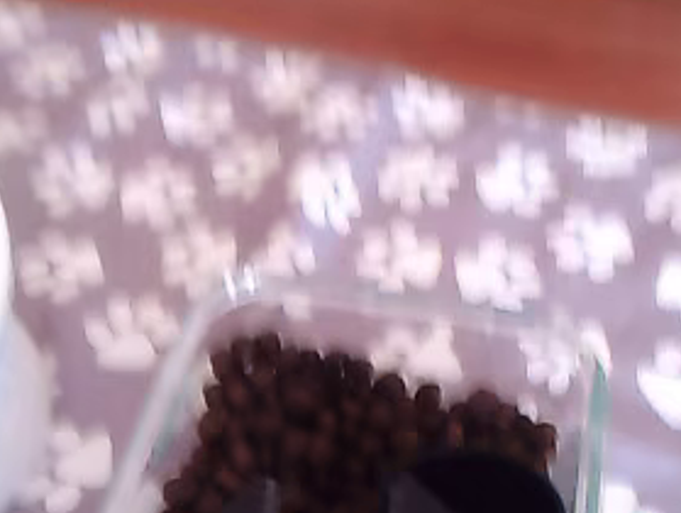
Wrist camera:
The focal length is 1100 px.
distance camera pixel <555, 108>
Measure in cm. Pixel <555, 108> sits about 47.2 cm away.
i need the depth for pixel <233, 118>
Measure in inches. Close to 18.6 in.
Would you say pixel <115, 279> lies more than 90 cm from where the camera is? No
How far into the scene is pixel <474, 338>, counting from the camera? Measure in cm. Estimated at 37.6 cm.
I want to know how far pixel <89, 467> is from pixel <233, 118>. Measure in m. Best guess: 0.180 m.
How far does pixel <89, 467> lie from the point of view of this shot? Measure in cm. 34.7 cm from the camera.
